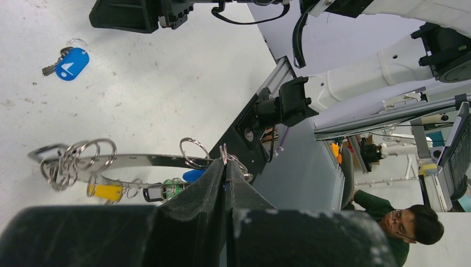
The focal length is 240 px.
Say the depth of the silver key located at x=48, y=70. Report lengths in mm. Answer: approximately 274mm
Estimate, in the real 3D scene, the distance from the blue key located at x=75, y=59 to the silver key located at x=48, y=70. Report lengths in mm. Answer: approximately 35mm
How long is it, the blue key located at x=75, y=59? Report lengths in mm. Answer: approximately 48mm
